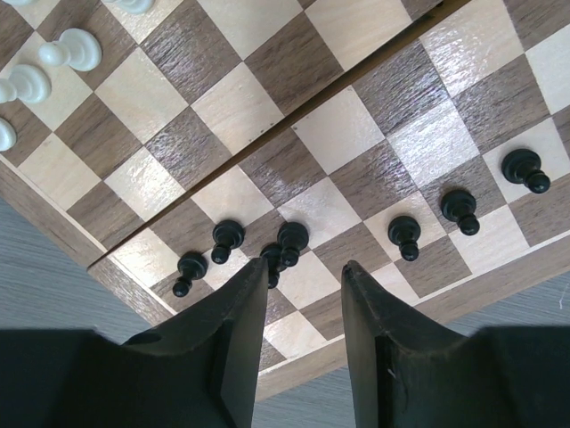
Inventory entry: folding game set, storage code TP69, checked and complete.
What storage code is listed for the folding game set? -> The storage code listed is TP69.
Given the gripper's current pointing direction, how far ahead of the fingertips is the board at [435, 143]? Reply in plain English. -> 0.050 m.
Looking at the image, how far left or right of the fingertips is the board at [435, 143]? Reply in plain English. -> Estimate: 0.058 m to the right.
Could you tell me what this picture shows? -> A dark two-fingered gripper hovers over a wooden checkered board with small black pieces and a few white ones standing on it.
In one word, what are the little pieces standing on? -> Chessboard
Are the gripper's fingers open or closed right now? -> Open, with a gap between them.
